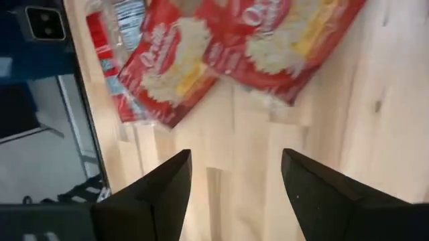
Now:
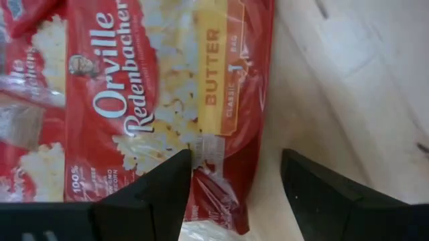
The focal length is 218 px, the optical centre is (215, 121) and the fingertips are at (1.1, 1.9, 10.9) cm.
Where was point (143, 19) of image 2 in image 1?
out of view
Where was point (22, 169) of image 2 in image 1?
[178, 25]
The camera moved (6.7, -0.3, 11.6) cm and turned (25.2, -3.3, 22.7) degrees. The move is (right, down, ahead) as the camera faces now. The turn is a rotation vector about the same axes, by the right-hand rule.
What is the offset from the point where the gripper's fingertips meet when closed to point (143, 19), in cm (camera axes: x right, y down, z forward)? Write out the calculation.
Same point in image 1: out of view, so can't triangulate
Estimated depth ≈ 9.7 cm
Right of the camera = (x − centre x) × depth ÷ focal length = (143 − 215) × 9.7 ÷ 218 = -3.2 cm
Down from the camera = (y − centre y) × depth ÷ focal length = (19 − 121) × 9.7 ÷ 218 = -4.5 cm
Offset = (right, down, depth) − fingertips = (-3.2, -4.5, 9.7) − (1.1, 1.9, 10.9) = (-4.3, -6.4, -1.2) cm
Between the fingers? no
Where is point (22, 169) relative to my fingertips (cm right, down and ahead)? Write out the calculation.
Same point in image 1: (178, 25)
Lens distortion: small
Without the rotation = (178, 25) rotated by (-25.2, 3.3, -22.7) degrees = (180, 142)
Parallax in x = 180 − 22 = 158 px
Pixels from centre = 180 − 215 = -35 px
Depth = (focal length × move right − pixels from centre × move ahead) ÷ parallax = (218 × 6.7 − (-35) × 11.6) ÷ 158 = (1460.6 − (-406)) ÷ 158 = 1866.6 ÷ 158 = 11.8 cm
Right of the camera ≈ -10.6 cm
Down from the camera ≈ 2.6 cm
Offset = (right, down, depth) − fingertips = (-10.6, 2.6, 11.8) − (1.1, 1.9, 10.9) = (-11.7, 0.7, 0.9) cm
Between the fingers? no
